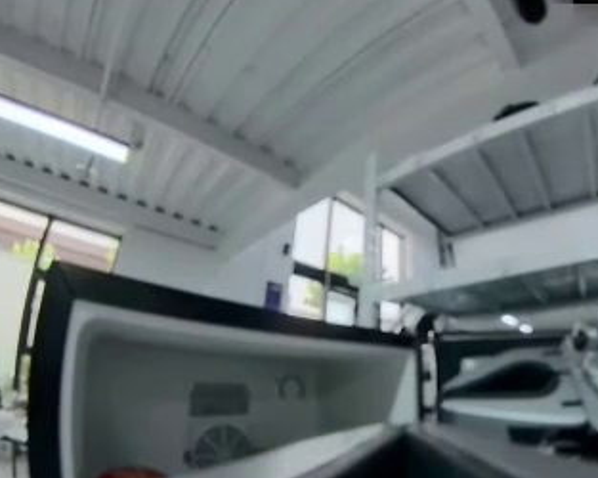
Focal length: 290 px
Input: Would you say the spot at (232, 121) sits under 1000 mm away from the camera?
Output: No
Input: Would you say the spot at (306, 385) sits under 1000 mm away from the camera?
Output: Yes
Input: Would you say the spot at (511, 333) sits under 800 mm away from the camera?
Output: Yes
Input: Would you say the spot at (234, 35) sits under 2300 mm away from the camera?
Output: Yes
